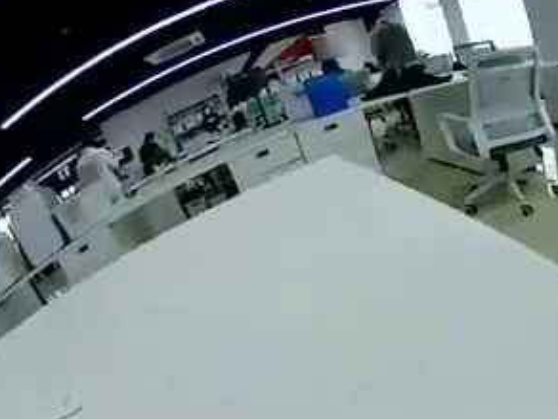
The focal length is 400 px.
Q: Point (257, 77) and point (543, 173): which is further from the camera? Answer in a sentence.
A: I think point (257, 77).
Q: What is the true 3D distance from point (257, 77) to point (543, 173)? Answer in a sentence.
A: My estimate is 4.38 m.
Q: Give the range difference of point (216, 123) relative to point (455, 85). Answer in a sentence.
A: I'd say 3.78 m.
Q: How much more remote from the camera is point (195, 39) than point (64, 356)? Answer in a sentence.
A: It's 5.24 m deeper.
Q: What's the z-distance of point (383, 46) from the camera? Tell me briefly.
A: Somewhere near 4.00 m.
Q: Not the pixel distance, the real one: how far is point (455, 85) from point (216, 123)? Tell me briefly.
A: Best guess: 4.32 m.
Q: what's the real distance point (195, 39) to point (383, 46)
Tell me briefly.
A: 3.08 m or so.
